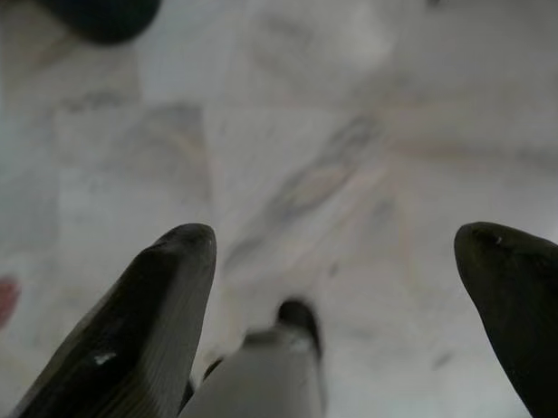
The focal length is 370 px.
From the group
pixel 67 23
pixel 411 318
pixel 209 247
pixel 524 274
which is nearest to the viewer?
pixel 524 274

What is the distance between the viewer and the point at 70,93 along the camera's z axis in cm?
85.3

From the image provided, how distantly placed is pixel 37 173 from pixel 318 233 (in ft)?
2.144

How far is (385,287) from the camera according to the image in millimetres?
614

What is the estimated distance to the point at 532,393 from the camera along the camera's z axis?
7.2 cm

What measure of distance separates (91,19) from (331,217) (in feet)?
2.171

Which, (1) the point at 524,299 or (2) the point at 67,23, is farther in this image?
(2) the point at 67,23

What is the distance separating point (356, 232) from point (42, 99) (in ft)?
2.566

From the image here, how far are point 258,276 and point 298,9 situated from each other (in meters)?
0.574

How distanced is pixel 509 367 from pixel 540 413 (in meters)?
0.010

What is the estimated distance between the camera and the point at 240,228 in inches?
26.55

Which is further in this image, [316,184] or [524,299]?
[316,184]

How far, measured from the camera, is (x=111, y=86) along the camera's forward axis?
0.840 m

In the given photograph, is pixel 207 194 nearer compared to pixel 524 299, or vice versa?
pixel 524 299

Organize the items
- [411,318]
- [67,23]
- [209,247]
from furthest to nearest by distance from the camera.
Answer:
[67,23] > [411,318] > [209,247]

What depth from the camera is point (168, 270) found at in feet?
0.226

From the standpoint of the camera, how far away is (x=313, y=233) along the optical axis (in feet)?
2.130

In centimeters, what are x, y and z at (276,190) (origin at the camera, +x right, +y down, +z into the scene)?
(-0.4, -3.5, 67.9)

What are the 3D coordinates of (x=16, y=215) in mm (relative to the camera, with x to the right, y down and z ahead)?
(-585, 15, 825)

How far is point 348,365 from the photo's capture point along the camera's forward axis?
23.68 inches

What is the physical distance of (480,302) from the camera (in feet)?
0.298

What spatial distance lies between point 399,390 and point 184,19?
0.870 m

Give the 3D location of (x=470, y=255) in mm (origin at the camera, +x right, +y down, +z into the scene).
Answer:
(48, 12, 92)
